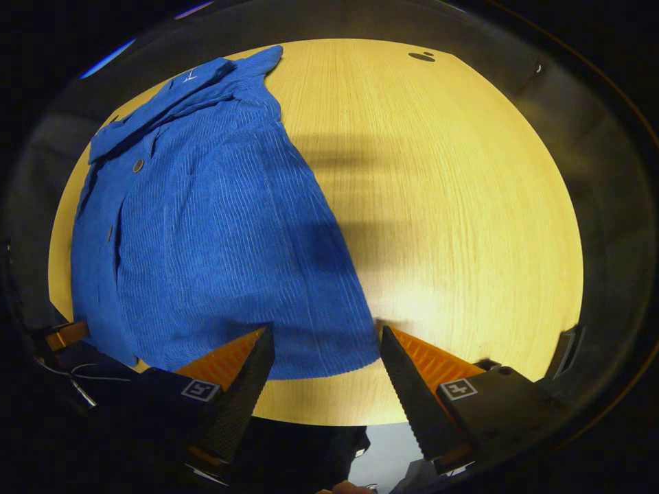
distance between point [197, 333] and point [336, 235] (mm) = 156
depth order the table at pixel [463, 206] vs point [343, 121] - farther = point [343, 121]
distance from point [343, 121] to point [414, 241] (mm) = 156
